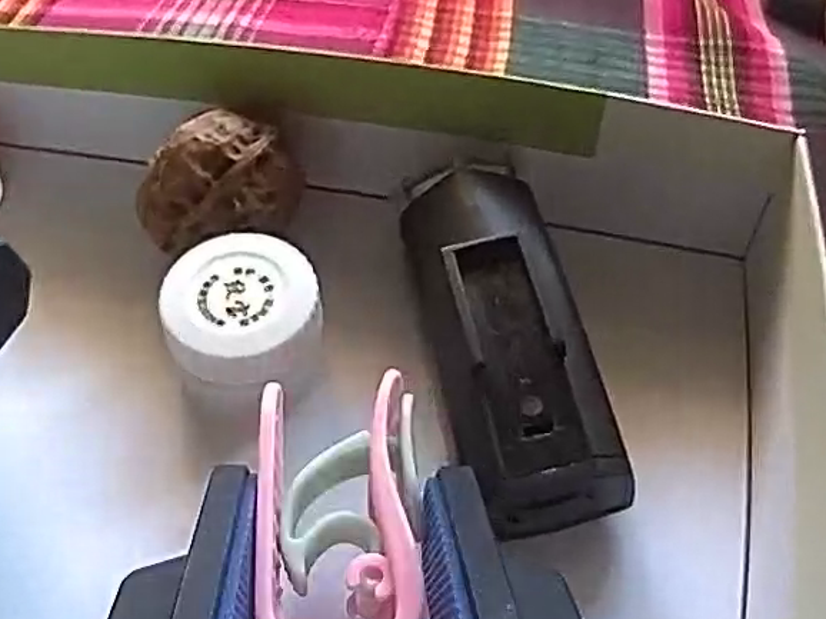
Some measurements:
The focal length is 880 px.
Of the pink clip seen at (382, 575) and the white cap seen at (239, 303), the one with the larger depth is the white cap.
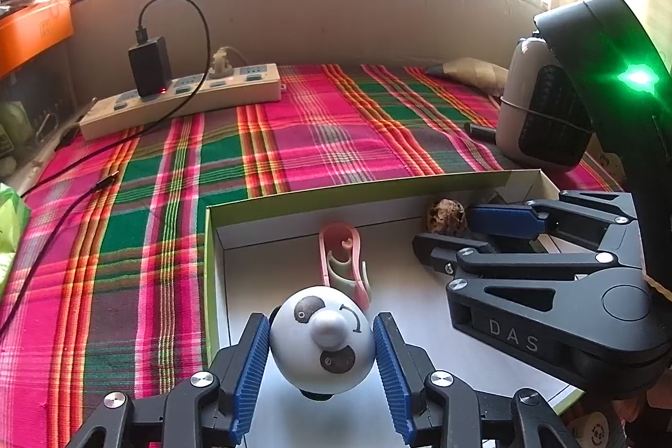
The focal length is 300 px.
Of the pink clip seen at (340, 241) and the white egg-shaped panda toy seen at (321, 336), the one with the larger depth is the pink clip.
